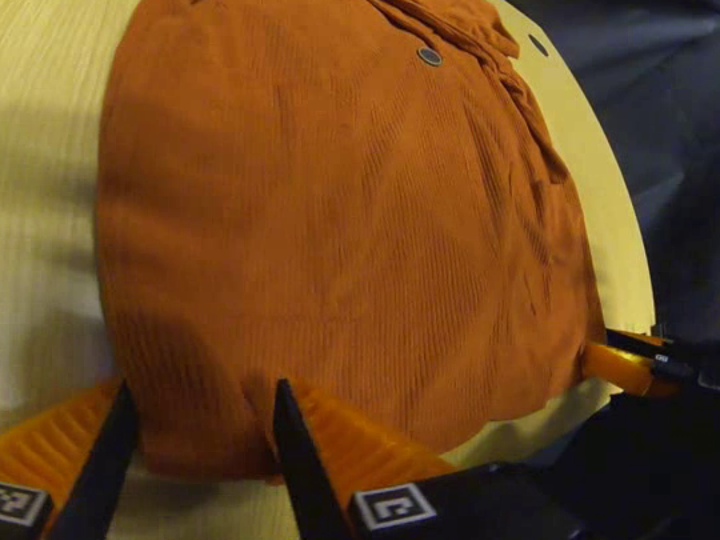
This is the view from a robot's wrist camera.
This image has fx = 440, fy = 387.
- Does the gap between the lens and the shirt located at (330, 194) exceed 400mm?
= No
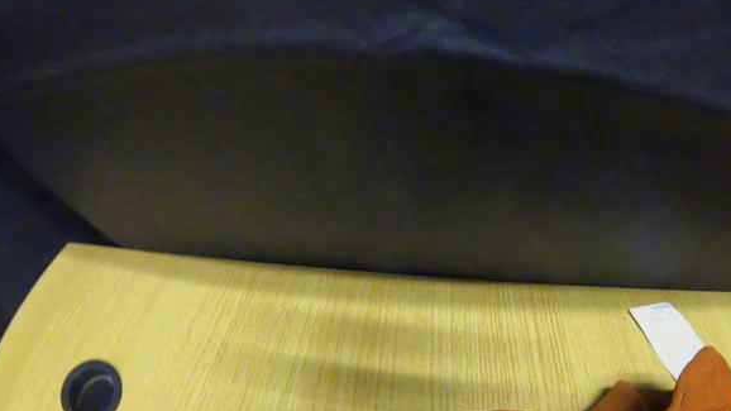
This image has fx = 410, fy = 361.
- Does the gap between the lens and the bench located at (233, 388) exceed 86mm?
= Yes
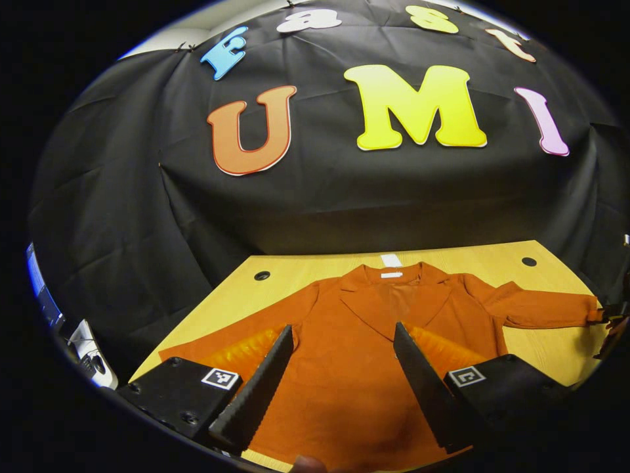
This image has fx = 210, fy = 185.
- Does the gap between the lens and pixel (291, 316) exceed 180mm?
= Yes
